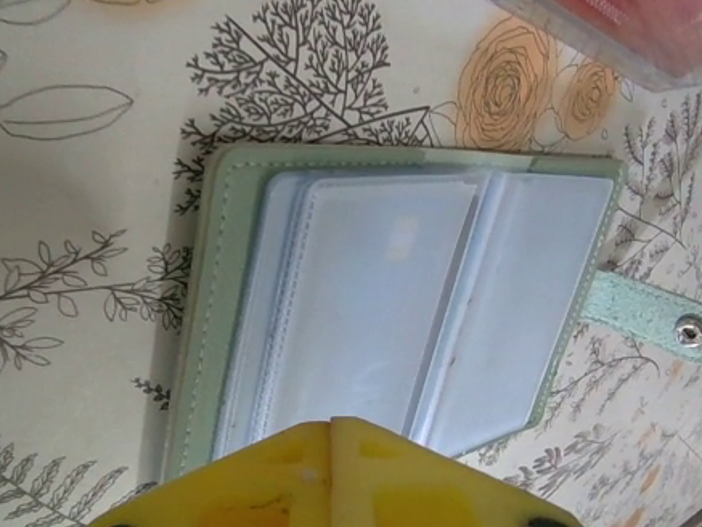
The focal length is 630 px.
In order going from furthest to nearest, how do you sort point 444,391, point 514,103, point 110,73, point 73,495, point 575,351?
point 575,351
point 444,391
point 514,103
point 73,495
point 110,73

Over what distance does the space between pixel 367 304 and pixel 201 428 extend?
0.044m

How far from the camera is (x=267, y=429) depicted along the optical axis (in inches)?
5.43

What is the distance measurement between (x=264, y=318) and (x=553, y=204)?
9.9 cm

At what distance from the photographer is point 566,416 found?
283mm

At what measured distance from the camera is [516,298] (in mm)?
192

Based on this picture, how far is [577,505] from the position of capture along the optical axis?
1.141ft

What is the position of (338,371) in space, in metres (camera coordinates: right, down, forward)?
(-0.003, 0.025, 0.147)

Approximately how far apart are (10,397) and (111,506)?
3.9 cm

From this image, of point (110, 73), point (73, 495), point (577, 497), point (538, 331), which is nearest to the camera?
point (110, 73)

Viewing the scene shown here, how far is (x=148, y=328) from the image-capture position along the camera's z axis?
12.0 centimetres

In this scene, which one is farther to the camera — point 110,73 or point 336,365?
point 336,365

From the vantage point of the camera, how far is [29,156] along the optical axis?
0.092m

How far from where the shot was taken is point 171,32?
9.9 centimetres

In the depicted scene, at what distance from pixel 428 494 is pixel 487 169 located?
10.4 cm

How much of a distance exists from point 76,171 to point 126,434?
0.058 meters

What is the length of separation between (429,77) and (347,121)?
0.025 m

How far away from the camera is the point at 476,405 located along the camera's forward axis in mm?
204

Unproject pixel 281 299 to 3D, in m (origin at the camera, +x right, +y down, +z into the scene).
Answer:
(-0.014, 0.007, 0.125)

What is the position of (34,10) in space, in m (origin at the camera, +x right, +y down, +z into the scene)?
(-0.045, -0.036, 0.084)

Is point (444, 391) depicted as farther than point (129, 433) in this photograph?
Yes

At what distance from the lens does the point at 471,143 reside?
0.161 metres

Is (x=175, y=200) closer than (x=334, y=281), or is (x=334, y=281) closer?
(x=175, y=200)
